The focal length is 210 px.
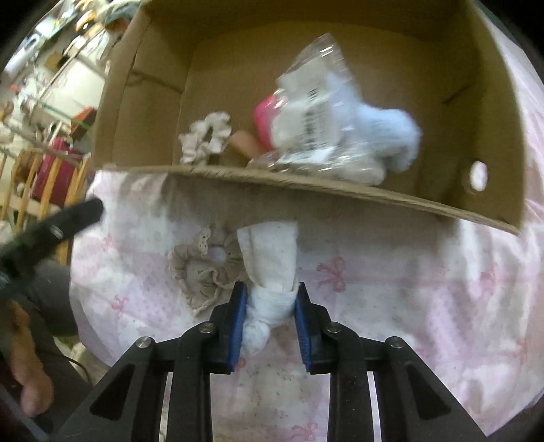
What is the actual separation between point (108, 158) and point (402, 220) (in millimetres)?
227

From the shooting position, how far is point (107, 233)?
201 mm

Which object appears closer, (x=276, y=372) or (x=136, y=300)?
(x=276, y=372)

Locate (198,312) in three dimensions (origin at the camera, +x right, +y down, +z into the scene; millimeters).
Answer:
(-56, 60, 148)

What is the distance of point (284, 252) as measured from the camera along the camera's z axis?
0.368 feet

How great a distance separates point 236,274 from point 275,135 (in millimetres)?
97

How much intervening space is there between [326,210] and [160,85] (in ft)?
0.666

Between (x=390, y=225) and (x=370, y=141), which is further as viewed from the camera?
(x=390, y=225)

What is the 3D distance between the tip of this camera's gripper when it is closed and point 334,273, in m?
0.042

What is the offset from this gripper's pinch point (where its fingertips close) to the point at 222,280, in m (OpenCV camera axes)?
(-0.036, -0.004, 0.016)

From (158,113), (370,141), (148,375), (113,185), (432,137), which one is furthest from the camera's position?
(113,185)

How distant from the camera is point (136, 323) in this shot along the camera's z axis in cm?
15.1

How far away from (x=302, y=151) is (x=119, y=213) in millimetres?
217

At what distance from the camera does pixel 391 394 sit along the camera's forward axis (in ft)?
0.145

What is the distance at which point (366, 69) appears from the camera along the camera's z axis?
4.83 inches

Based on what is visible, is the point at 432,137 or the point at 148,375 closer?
the point at 148,375

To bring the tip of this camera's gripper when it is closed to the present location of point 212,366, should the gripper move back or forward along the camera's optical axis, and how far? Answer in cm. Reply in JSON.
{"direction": "back", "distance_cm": 6.7}

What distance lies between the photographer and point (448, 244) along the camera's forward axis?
100 mm

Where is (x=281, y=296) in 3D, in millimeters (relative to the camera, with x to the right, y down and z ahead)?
(5, 31, 104)

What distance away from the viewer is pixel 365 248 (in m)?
0.123

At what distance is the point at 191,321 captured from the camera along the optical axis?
14.9 centimetres

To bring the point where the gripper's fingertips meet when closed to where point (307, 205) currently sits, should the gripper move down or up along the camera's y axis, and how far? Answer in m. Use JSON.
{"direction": "up", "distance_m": 0.056}

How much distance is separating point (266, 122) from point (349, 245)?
0.324ft

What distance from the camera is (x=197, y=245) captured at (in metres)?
0.159

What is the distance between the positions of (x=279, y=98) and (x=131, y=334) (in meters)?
0.221

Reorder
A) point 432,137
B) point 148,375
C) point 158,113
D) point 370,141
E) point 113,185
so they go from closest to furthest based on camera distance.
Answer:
point 148,375, point 370,141, point 432,137, point 158,113, point 113,185

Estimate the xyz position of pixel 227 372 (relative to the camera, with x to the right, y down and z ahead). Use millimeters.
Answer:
(-16, 50, 63)
